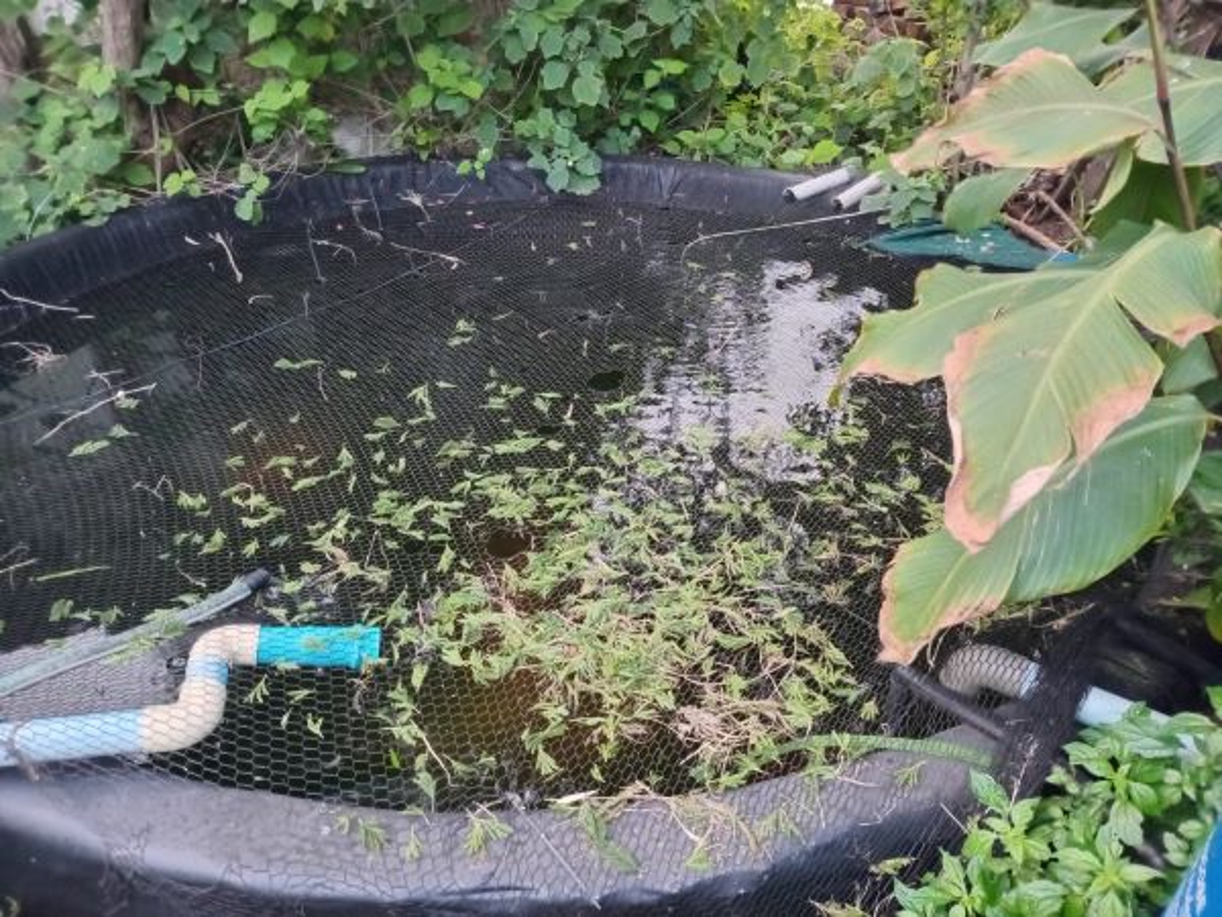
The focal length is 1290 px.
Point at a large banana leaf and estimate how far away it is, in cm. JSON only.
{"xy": [1047, 530], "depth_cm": 152.4}
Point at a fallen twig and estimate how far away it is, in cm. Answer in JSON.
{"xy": [94, 408], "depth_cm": 252.7}
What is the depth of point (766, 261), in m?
3.103
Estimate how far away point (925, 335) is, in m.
1.616
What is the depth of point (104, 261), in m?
2.943
